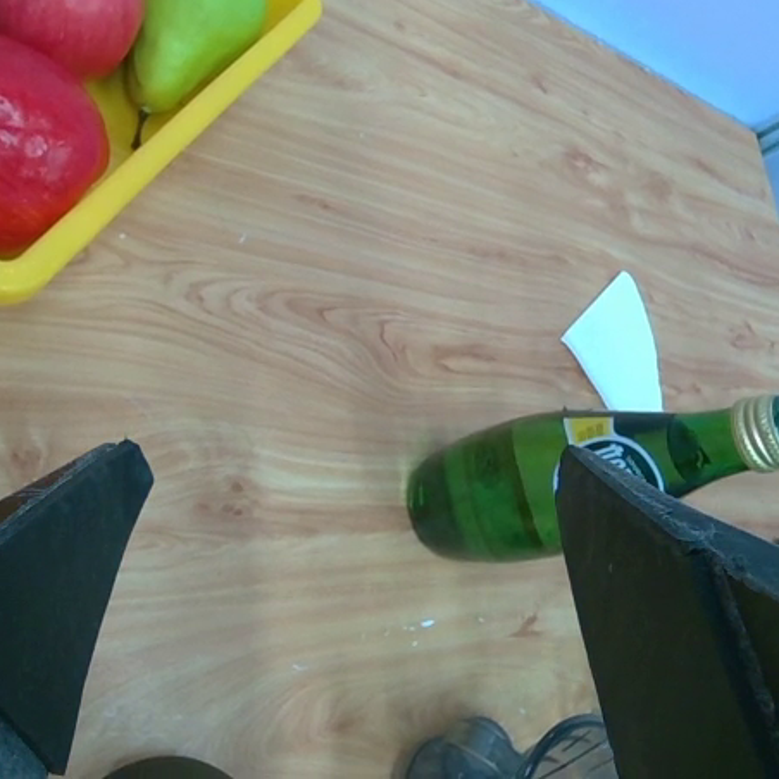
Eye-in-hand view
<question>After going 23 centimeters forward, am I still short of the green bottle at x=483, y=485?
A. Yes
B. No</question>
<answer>B.</answer>
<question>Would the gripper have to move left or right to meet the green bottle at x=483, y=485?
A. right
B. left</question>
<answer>A.</answer>
